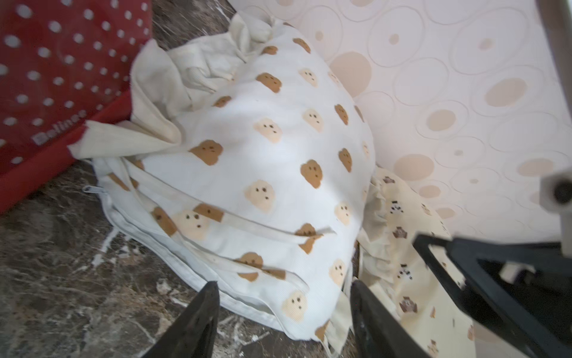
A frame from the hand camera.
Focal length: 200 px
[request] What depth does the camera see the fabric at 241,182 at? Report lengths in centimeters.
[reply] around 23.8 cm
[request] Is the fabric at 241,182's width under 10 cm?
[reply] no
